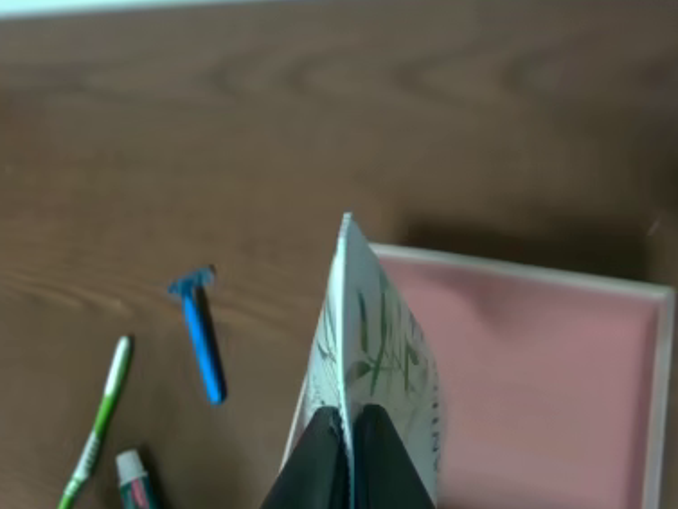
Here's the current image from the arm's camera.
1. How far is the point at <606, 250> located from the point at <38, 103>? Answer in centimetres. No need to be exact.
61 centimeters.
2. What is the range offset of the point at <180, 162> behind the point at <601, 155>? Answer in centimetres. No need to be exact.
13 centimeters.
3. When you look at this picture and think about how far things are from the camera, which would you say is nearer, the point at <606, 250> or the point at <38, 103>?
The point at <606, 250>.
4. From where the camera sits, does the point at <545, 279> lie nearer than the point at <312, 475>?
No.
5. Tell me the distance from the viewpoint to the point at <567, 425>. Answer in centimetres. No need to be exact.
38 centimeters.
